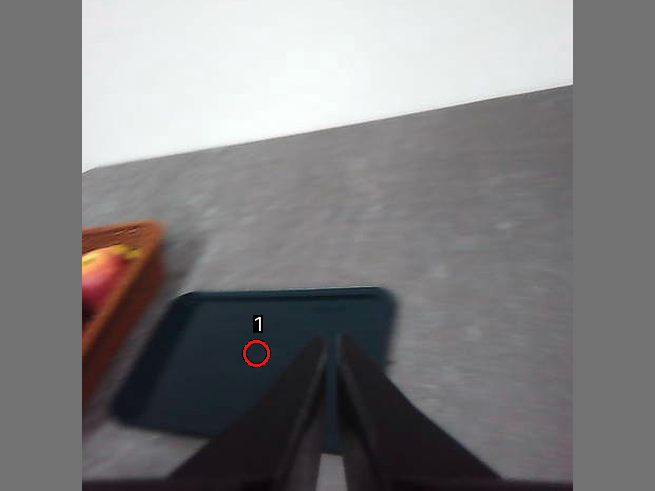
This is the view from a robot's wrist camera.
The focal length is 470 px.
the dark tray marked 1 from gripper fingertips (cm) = 35.0
